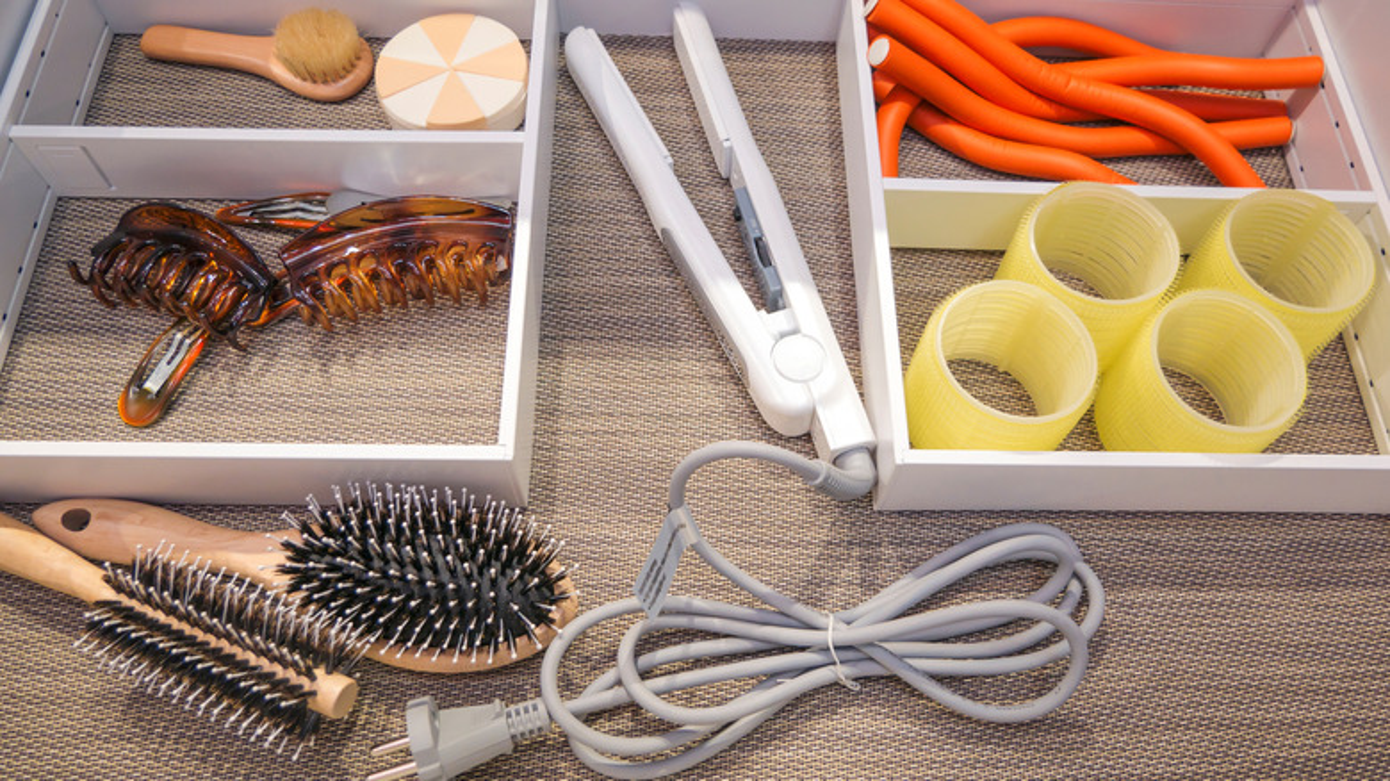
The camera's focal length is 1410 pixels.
Query: Measured side to side, is the yellow velcro hair roller seen at (1219, 368) larger than 1 inch? Return a boolean.
Result: True
Query: length the small wooden brush with pale bristles seen at (280, 54) please
Measure in inches. Leave out the unit.
Result: 4.0
Query: From this photo, how wide is the round powder puff seen at (453, 75)? Measure in inches. Leave out the unit.
Result: 2.5
Query: Tell me the actual length of the orange foam curling rod seen at (1043, 129). Measure in inches. Leave out the unit.
Result: 7.1
Query: What's the straight distance from the round powder puff seen at (453, 75) over to the small wooden brush with pale bristles seen at (280, 54)? Measure in inches. Leave out the unit.
Result: 3.1
Query: Say how far the yellow velcro hair roller seen at (1219, 368) is from the orange foam curling rod seen at (1043, 129). Measure in inches. Leave out the unit.
Result: 5.1
